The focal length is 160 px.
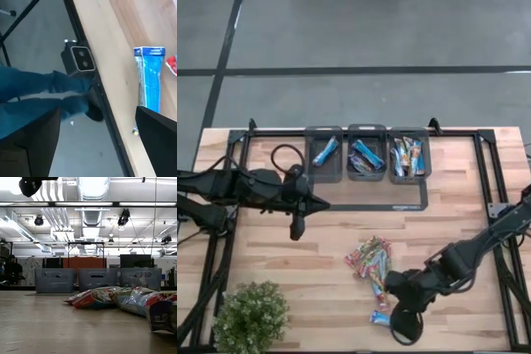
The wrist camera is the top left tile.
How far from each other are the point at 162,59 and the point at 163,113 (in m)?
0.076

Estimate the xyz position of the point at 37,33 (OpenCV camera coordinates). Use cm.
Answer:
(-51.9, -56.4, 161.7)

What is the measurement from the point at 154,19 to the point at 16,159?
0.771ft

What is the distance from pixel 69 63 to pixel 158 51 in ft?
0.421

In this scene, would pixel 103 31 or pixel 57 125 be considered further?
pixel 103 31

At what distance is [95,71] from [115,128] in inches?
4.12

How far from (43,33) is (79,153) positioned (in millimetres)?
1166

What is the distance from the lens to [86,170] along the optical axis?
1.194 meters

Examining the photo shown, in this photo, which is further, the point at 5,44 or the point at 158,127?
the point at 5,44

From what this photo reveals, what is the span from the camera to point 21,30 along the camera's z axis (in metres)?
1.777

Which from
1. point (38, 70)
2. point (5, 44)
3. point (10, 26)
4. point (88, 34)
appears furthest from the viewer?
point (5, 44)

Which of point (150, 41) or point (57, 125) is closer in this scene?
point (57, 125)

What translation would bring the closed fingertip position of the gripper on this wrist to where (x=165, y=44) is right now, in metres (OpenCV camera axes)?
(0.095, -0.077, 0.106)

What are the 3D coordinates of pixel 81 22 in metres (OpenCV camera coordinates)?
(-0.012, -0.120, 0.289)

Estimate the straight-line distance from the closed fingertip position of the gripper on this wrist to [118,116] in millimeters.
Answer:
169

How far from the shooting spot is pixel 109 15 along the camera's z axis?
0.841 ft

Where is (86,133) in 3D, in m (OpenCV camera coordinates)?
(-0.013, 0.318, 1.137)

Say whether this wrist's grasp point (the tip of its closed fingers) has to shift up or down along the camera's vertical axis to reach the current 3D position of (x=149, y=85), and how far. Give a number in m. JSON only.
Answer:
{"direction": "up", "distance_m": 0.021}

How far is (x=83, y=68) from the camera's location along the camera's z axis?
0.251m

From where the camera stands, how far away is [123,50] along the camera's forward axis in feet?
0.824

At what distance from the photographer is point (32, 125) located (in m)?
0.075

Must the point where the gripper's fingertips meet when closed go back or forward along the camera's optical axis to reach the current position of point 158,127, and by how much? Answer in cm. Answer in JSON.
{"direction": "back", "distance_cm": 2.8}

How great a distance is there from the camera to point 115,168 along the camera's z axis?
102.6 centimetres

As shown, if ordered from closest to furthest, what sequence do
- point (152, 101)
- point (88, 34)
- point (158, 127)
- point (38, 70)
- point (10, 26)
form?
point (158, 127), point (152, 101), point (88, 34), point (38, 70), point (10, 26)

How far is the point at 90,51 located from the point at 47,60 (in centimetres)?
137.9

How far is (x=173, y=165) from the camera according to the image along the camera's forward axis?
0.233 feet

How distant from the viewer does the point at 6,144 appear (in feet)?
0.192
